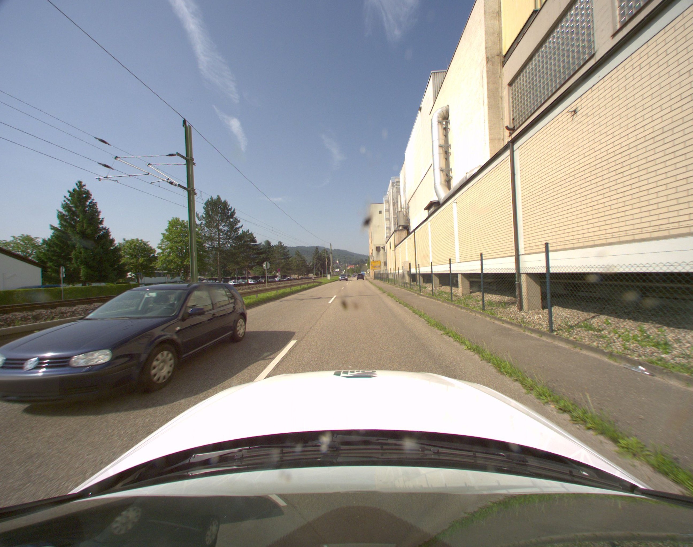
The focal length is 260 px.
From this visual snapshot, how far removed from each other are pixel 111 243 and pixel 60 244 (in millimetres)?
4504

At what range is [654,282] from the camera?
5844mm

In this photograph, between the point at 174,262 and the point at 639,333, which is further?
the point at 174,262

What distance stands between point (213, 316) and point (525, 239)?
8002 millimetres

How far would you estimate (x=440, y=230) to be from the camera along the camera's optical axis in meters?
15.1

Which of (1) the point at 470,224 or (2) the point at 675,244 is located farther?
(1) the point at 470,224

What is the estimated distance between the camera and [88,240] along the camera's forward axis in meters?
30.6

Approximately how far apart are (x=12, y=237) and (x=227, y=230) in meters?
30.8

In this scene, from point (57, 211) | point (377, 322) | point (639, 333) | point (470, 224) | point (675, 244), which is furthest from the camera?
point (57, 211)

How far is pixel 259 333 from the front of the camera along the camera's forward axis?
687 cm

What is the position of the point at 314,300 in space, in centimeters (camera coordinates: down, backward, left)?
(169, -1532, 218)

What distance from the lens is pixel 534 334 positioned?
5.68 m

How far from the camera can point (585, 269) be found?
529 centimetres

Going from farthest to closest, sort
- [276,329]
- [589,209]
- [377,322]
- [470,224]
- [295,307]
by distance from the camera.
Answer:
[295,307] > [470,224] > [377,322] > [276,329] > [589,209]

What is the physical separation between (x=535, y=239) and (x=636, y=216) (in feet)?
8.32

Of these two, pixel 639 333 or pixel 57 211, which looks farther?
pixel 57 211

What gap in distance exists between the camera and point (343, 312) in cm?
1049

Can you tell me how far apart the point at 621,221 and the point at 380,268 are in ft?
175

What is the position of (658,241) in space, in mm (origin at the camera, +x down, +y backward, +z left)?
(-465, -3937, -4666)

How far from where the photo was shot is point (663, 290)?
625 cm

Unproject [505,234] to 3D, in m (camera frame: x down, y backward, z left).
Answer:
(-1.17, -8.16, -4.87)

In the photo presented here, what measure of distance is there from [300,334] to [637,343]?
6.45m

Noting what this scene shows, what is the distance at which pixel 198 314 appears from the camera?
473cm
